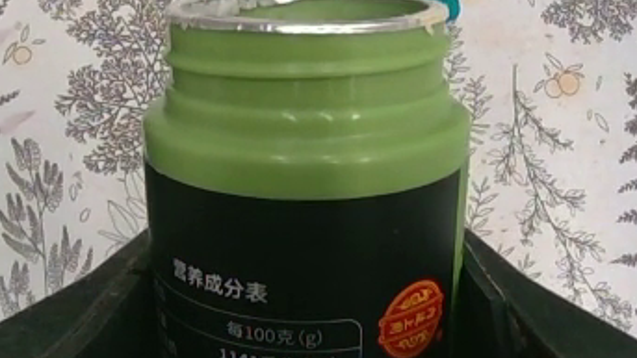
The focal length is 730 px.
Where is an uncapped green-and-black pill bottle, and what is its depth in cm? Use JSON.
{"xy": [307, 245], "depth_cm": 9.2}
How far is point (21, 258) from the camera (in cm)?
28.1
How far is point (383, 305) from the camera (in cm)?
9.7
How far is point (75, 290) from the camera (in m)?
0.104
